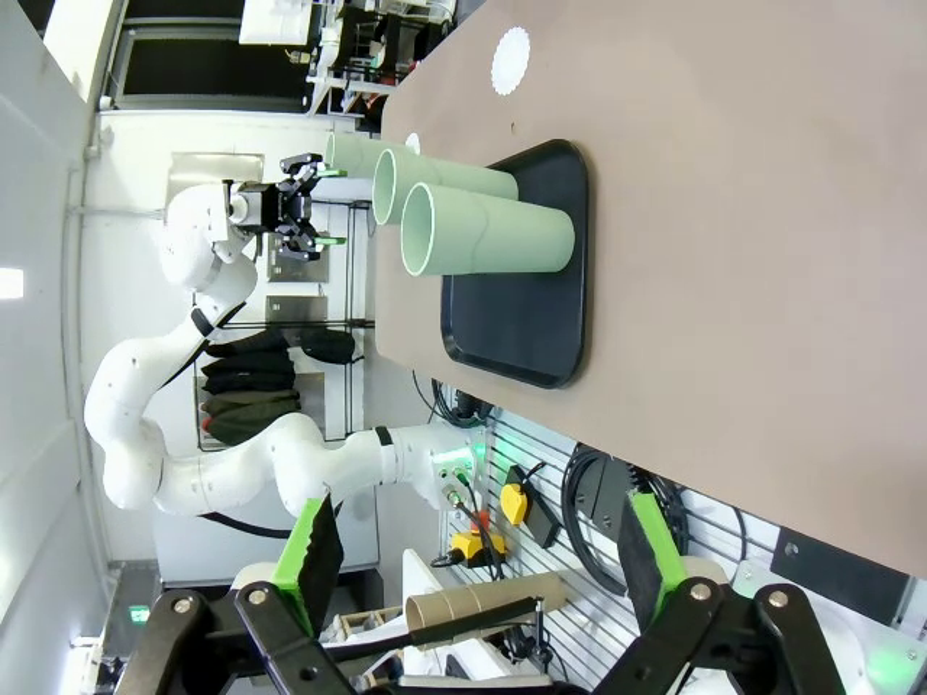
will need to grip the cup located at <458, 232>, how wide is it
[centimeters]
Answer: Just about 7.3 centimeters.
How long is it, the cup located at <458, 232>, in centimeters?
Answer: Best guess, 17.1 centimeters.
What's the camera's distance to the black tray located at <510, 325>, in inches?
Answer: 25.1 inches.
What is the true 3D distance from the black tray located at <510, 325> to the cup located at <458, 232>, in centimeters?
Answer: It's about 21.0 centimeters.
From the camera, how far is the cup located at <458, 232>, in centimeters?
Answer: About 44.8 centimeters from the camera.
